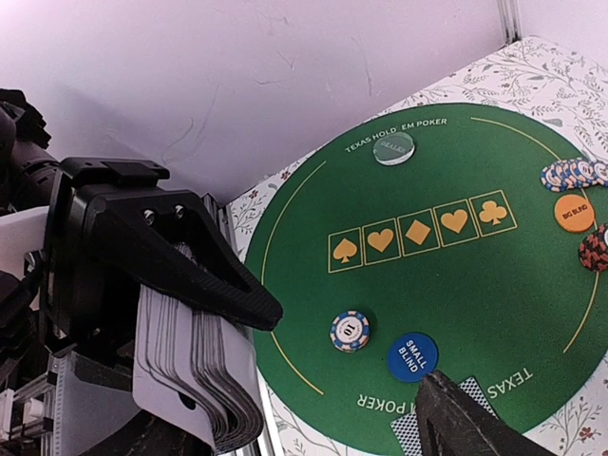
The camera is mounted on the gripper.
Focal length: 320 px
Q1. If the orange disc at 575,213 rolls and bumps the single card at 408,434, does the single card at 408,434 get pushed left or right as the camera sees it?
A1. Left

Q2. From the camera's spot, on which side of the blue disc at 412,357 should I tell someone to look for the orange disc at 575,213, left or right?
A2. Right

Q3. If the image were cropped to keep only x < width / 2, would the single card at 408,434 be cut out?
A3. Yes

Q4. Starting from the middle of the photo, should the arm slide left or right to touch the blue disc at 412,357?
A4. Right

